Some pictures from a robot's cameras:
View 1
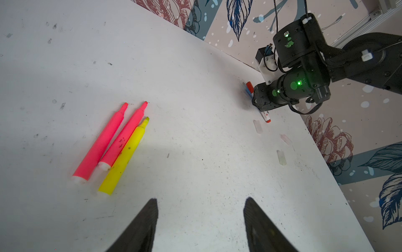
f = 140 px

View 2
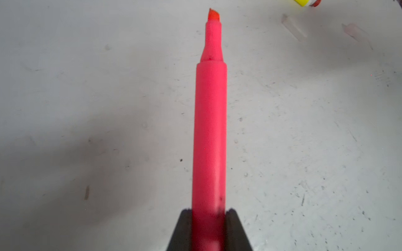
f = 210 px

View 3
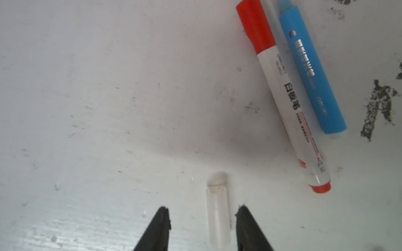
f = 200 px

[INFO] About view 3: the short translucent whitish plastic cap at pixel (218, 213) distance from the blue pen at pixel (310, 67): 0.12m
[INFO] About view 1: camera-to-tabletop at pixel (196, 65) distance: 0.41m
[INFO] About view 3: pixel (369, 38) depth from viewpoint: 0.16m
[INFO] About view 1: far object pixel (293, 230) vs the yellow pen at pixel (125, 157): pixel (293, 230)
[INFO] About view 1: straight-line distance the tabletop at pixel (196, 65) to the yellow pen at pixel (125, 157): 0.31m
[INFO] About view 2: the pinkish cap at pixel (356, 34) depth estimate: 0.33m
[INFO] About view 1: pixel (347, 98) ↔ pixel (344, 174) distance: 0.29m
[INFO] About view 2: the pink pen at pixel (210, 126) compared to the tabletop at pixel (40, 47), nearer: the pink pen
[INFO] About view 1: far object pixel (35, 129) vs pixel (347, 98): pixel (347, 98)
